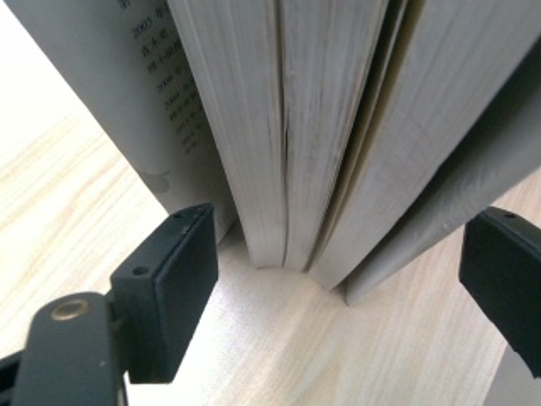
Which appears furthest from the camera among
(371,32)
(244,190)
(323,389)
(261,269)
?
(261,269)

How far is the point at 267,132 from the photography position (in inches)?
2.85

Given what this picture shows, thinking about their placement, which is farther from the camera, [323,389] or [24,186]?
[24,186]

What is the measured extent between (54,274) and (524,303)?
21.3 cm

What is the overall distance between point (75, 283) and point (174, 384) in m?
0.08

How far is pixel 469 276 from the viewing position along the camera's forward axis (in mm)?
90

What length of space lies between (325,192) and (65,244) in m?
0.18

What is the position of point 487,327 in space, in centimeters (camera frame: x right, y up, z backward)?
(11.6, -6.6, -18.5)

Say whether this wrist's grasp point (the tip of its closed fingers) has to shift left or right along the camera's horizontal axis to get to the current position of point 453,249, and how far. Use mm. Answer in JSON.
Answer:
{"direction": "right", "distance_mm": 86}

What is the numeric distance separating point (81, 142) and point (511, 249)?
24.0 centimetres

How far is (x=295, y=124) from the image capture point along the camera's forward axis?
68 millimetres

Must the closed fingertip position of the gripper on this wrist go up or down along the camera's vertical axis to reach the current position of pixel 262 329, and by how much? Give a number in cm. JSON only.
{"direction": "down", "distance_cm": 5.8}

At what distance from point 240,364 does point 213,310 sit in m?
0.03

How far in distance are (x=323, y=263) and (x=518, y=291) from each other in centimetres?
9.5

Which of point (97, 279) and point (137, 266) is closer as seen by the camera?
point (137, 266)

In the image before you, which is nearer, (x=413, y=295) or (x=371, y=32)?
(x=371, y=32)

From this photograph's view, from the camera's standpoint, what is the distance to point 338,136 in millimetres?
68

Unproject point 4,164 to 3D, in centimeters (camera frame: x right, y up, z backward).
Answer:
(-15.9, 2.3, -23.2)

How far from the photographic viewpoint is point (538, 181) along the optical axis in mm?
218

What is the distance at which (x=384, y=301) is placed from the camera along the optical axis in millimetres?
192

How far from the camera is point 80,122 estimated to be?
0.802 ft

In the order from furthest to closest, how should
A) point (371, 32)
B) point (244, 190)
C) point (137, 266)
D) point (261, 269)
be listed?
point (261, 269), point (244, 190), point (137, 266), point (371, 32)

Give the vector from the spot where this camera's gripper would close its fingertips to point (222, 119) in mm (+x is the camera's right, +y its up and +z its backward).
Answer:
(-29, 23, 40)

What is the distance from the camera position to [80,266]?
205mm

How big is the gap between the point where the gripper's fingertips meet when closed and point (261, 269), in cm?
9.9

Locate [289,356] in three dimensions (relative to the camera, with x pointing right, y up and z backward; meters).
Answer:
(0.010, -0.077, -0.183)

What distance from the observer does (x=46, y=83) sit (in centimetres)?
25.8
